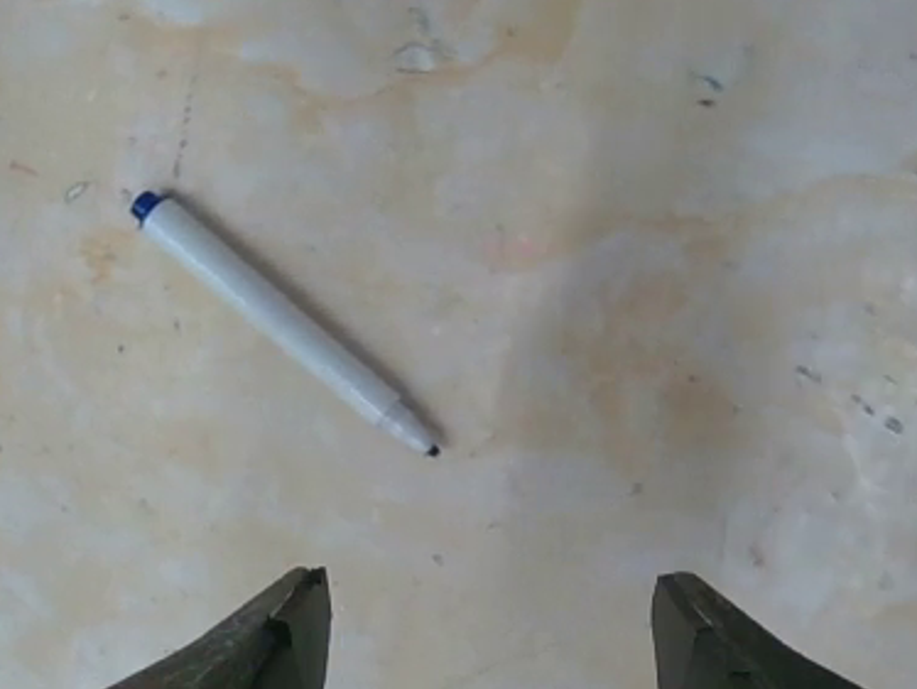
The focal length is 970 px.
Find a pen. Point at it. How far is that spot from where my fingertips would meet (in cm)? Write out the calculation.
Where the fingertips would meet: pixel (493, 573), depth ≈ 14.9 cm
Pen: pixel (165, 219), depth ≈ 20.7 cm
Ahead = object depth - fingertip depth = 20.7 - 14.9 = 5.8 cm
Right of the fingertips ≈ -7.2 cm
Down from the fingertips ≈ -6.8 cm
Straight-line distance = √(ahead² + right² + down²) = √(5.8² + (-7.2)² + (-6.8)²) = 11.5 cm
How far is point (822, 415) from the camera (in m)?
0.20
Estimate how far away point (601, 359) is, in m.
0.20
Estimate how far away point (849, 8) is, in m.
0.17
